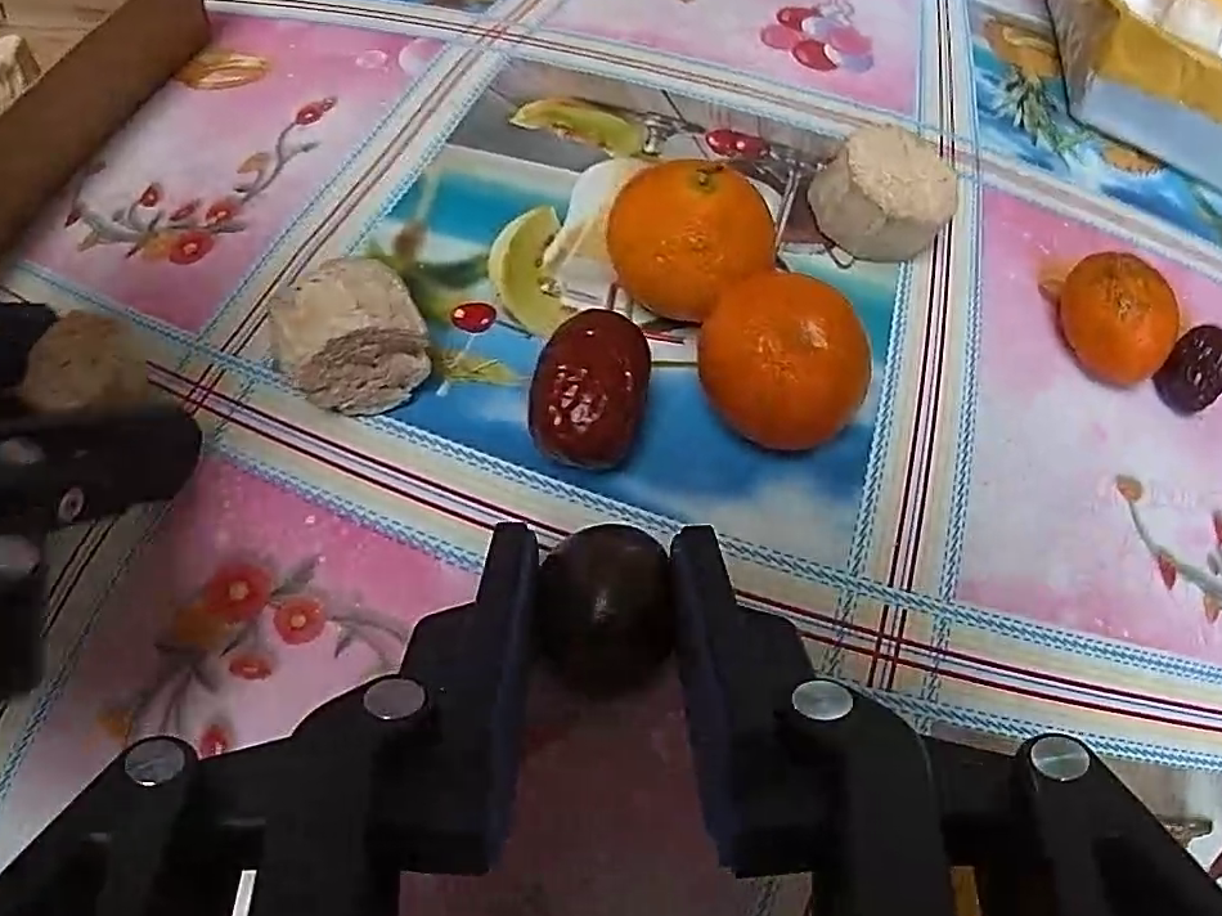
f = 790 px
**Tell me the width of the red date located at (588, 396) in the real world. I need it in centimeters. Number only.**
2.1

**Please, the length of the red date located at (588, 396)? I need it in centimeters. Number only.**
3.0

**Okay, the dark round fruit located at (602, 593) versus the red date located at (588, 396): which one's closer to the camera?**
dark round fruit

